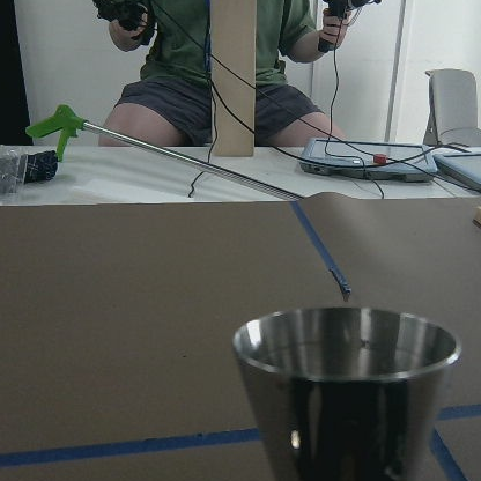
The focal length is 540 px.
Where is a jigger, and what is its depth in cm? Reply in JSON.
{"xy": [359, 399], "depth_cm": 16.0}
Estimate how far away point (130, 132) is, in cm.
135.2
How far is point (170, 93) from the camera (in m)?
1.466
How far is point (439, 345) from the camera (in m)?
0.189
